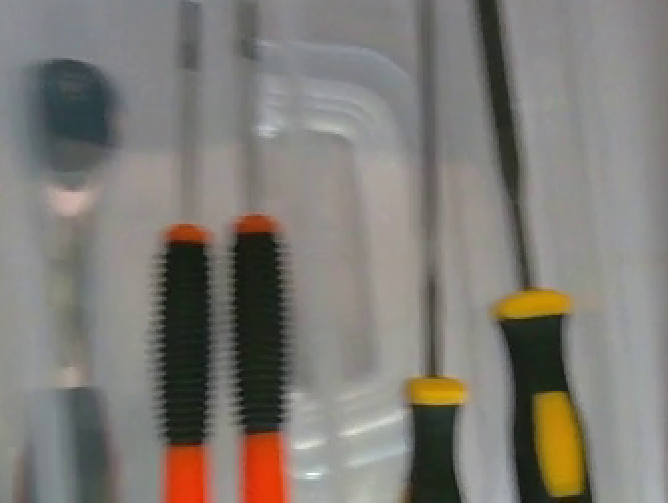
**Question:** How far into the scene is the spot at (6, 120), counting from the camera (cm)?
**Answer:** Roughly 27.7cm.

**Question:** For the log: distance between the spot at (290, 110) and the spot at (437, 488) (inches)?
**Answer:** My estimate is 6.6in.

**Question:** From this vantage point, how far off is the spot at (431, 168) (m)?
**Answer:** I'd say 0.294m.

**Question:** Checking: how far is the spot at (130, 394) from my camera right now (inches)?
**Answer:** Maybe 10.7in.

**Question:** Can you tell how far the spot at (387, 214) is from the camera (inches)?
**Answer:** About 11.4in.

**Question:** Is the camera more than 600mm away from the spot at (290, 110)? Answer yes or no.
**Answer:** no

